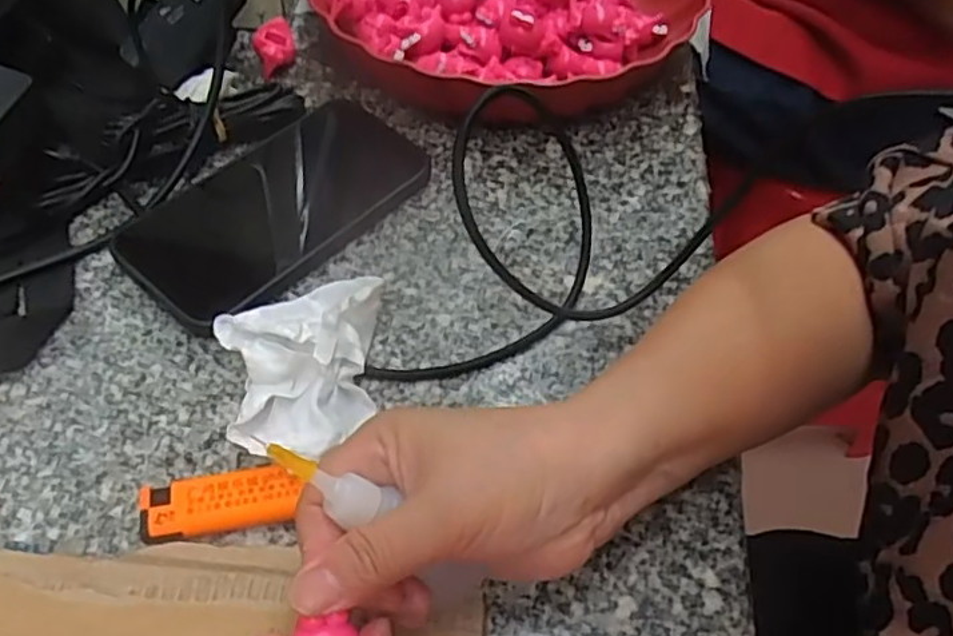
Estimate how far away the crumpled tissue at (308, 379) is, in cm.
33.5
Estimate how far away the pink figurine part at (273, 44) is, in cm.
47.1
